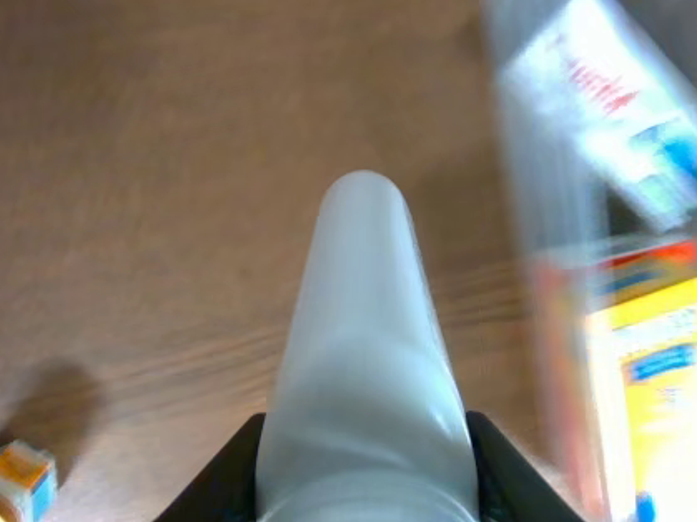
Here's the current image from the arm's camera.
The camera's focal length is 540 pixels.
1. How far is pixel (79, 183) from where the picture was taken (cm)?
27.8 cm.
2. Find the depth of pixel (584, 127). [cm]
25.7 cm.
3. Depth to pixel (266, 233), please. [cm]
28.8 cm.
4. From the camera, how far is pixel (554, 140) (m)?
0.285 m.
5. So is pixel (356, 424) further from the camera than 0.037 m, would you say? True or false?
True.
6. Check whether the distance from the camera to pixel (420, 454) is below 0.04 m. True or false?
False.
